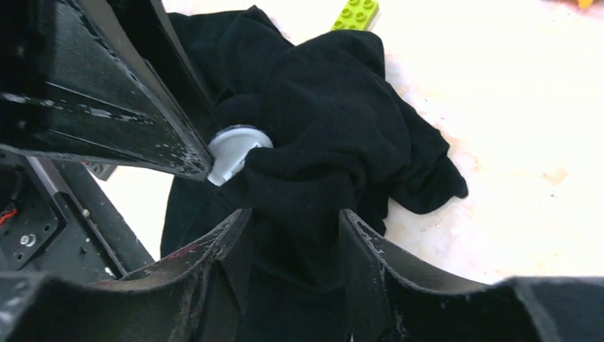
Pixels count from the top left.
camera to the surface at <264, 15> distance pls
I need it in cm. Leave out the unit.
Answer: 31.7
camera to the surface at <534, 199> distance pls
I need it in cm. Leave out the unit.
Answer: 22.8
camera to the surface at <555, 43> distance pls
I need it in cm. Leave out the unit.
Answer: 25.9
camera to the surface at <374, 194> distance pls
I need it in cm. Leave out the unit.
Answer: 23.4
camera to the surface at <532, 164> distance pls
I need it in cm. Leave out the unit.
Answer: 23.5
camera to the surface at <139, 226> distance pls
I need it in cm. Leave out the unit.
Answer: 31.3
